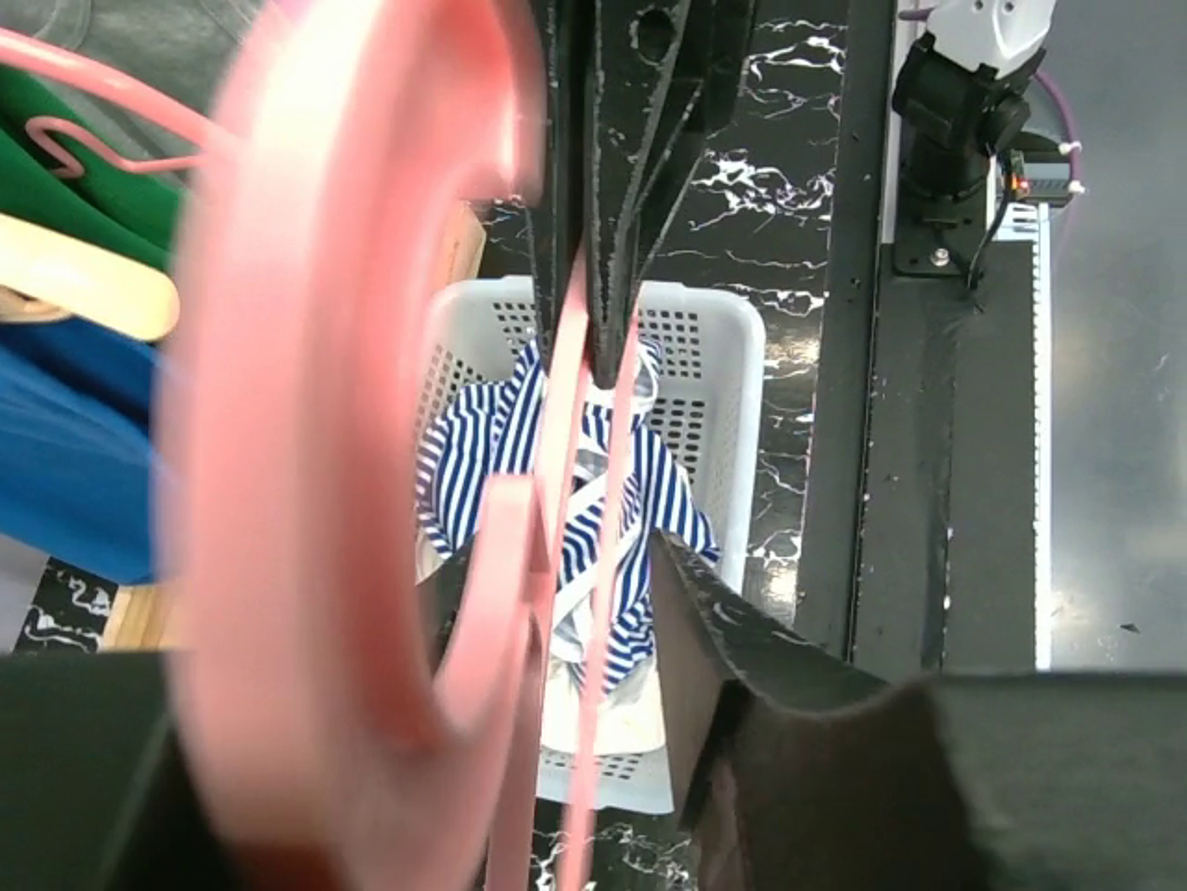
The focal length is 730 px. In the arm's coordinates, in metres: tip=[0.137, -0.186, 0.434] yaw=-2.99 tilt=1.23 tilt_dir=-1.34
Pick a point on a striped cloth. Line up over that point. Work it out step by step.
Striped cloth: at (488, 431)
Spot straight below the gripper: (715, 673)
Offset right in the image ≈ -0.146 m
Offset up in the image ≈ 0.160 m
Image right, in the arm's axes = (cos(yaw), sin(yaw)) = (cos(-2.99), sin(-2.99)) = (-0.989, -0.151)
Image up, in the arm's axes = (-sin(yaw), cos(yaw)) = (0.151, -0.989)
Move = offset right × image right + offset up × image up = -0.146 × (-0.989, -0.151) + 0.160 × (0.151, -0.989) = (0.169, -0.136) m
Target = tip + move = (0.137, -0.186) + (0.169, -0.136) = (0.306, -0.322) m
Length of the move = √(0.169² + (-0.136)²) = 0.217 m
Lined up before moving (within 0.02 m)? 0.217 ≥ 0.02, so no
